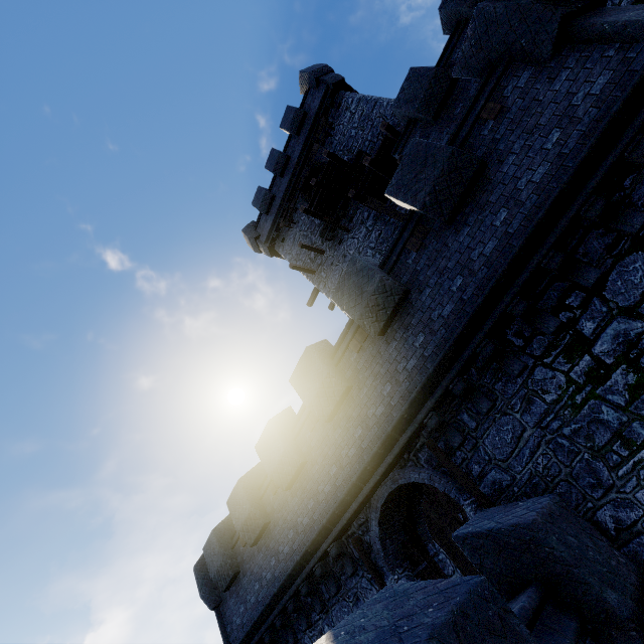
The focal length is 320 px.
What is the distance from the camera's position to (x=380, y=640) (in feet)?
8.93

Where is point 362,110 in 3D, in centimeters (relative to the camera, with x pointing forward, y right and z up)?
(1648, 209, 1084)

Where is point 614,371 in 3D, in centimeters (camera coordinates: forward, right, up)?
(532, 483, -82)

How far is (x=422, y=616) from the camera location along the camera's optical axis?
2863 millimetres

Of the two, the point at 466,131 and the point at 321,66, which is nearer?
the point at 466,131

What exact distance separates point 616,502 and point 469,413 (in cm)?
253

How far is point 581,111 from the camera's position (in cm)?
556

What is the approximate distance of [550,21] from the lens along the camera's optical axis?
222 inches

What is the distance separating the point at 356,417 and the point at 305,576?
5.32 meters

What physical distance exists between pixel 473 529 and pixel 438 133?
11117mm

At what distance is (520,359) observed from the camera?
6.32 m

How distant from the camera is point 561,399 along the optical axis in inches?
228

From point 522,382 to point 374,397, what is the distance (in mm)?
3298

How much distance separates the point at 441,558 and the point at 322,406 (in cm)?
533

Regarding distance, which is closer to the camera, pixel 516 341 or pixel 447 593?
pixel 447 593

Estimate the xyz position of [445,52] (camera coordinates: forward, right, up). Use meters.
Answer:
(10.78, 4.13, 9.01)

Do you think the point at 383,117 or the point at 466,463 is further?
the point at 383,117

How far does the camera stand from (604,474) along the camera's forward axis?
209 inches

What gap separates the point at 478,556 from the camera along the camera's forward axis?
15.8ft

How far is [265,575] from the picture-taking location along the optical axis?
10867 mm

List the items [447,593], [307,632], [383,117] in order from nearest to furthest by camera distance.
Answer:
[447,593]
[307,632]
[383,117]

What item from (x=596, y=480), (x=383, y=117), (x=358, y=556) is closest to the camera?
(x=596, y=480)

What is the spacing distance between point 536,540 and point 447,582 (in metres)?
1.82
